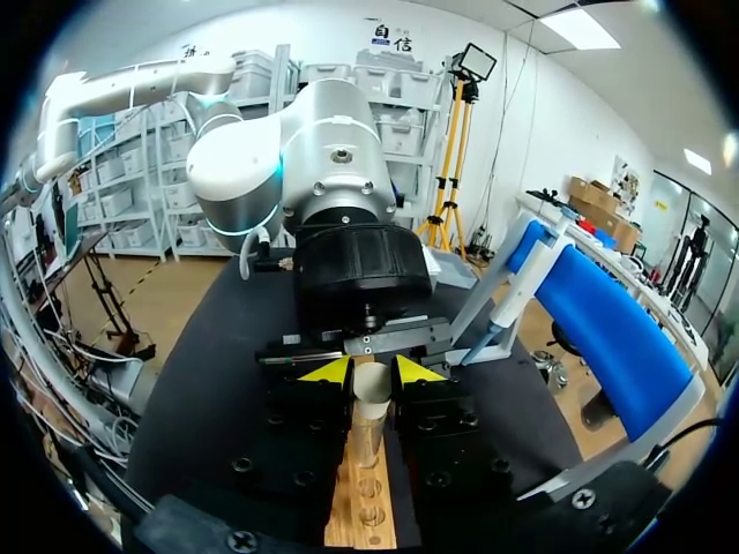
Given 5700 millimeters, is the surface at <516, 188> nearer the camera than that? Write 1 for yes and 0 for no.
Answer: 1
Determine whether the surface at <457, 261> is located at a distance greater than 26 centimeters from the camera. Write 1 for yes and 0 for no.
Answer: 1
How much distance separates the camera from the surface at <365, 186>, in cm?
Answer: I'd say 16.7 centimeters.
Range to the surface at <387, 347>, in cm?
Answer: The camera is 14.6 centimeters from the surface at <387, 347>.
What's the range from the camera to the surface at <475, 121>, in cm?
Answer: 190.8 centimeters or so.
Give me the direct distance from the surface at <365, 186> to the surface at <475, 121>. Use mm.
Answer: Around 2432 millimeters.
